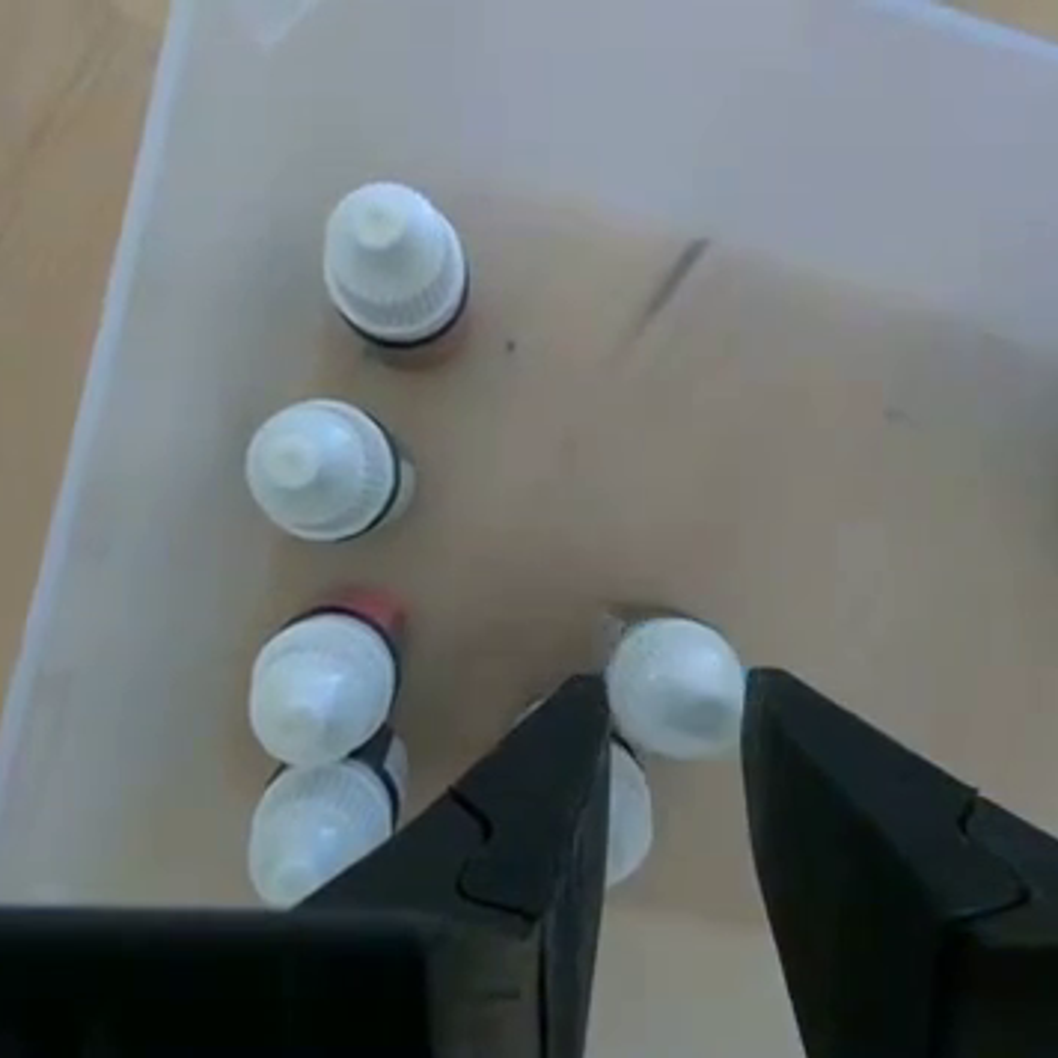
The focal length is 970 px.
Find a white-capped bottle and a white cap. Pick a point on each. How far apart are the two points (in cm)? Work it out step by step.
White-capped bottle: at (328, 471), depth ≈ 11.2 cm
White cap: at (393, 254), depth ≈ 11.1 cm
Offset across the image ≈ 2.6 cm
Depth offset = 11.2 - 11.1 = 0.1 cm
Straight-line distance = sqrt(offset across the image^2 + depth offset^2) = sqrt(2.6^2 + 0.1^2) = 2.6 cm
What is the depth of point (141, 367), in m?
0.15
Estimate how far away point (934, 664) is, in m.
0.17
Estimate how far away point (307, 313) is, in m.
0.15
